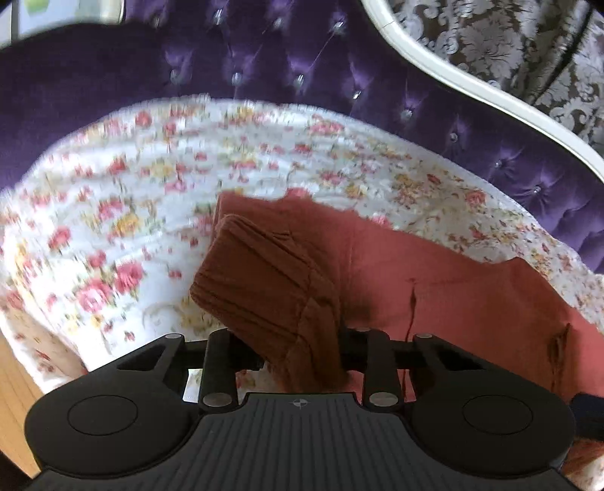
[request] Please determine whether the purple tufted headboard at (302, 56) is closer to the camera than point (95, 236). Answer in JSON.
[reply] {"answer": false}
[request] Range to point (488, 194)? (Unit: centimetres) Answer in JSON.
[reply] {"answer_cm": 38.0}
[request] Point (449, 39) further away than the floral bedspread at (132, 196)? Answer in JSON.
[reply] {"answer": true}
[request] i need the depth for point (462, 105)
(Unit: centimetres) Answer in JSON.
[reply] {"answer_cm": 38.0}
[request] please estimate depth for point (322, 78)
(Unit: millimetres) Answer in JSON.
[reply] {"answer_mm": 415}
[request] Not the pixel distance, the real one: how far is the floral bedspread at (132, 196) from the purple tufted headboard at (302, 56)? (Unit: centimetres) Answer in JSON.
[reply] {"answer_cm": 36.3}
